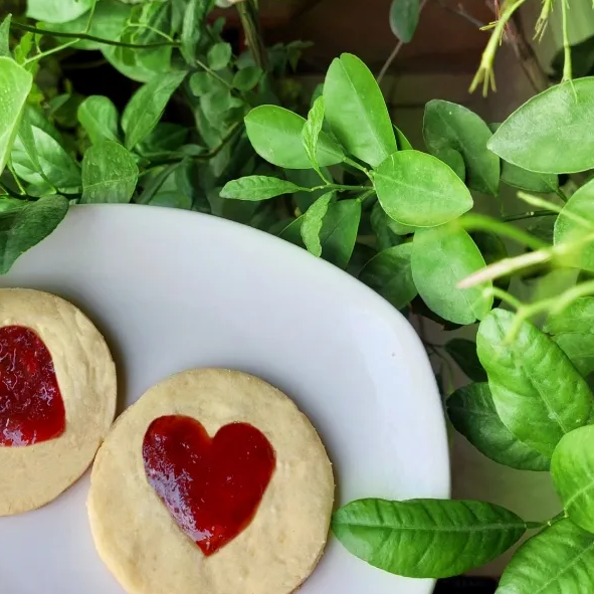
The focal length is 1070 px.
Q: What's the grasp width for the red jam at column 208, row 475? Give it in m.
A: About 0.036 metres
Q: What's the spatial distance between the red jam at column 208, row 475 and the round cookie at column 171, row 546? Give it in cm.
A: About 2.3 centimetres
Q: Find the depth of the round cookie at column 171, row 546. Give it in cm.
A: About 31.5 centimetres
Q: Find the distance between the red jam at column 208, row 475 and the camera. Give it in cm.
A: About 32.2 centimetres
